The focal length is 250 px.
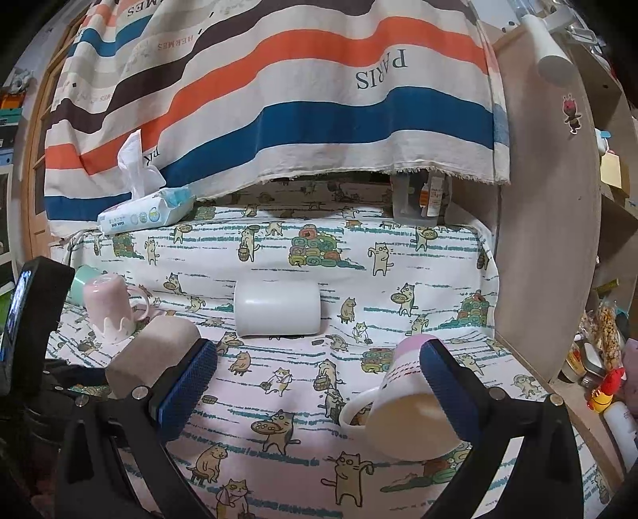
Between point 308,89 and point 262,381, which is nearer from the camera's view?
point 262,381

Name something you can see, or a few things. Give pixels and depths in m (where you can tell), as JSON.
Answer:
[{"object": "wooden panel", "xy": [546, 240]}, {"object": "striped hanging cloth", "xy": [279, 100], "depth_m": 0.280}]

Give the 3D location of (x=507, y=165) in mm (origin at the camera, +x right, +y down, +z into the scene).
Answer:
(272, -149, 252)

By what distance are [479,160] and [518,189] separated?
83mm

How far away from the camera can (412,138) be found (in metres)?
0.259

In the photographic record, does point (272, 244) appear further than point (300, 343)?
Yes

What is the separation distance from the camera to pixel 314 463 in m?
0.145

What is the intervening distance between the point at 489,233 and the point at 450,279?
0.110 m

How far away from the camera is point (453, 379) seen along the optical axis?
7.5 cm

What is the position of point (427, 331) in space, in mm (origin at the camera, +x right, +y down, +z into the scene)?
(181, 104, 372)

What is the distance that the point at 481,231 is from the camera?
1.106 feet

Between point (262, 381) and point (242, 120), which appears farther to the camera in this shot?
point (242, 120)

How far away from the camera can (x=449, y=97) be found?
0.762 feet

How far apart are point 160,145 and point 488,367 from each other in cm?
68.4

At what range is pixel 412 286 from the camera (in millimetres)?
366

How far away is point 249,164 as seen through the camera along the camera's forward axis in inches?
14.67

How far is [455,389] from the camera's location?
0.072m

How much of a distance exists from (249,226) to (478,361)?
1.249 ft
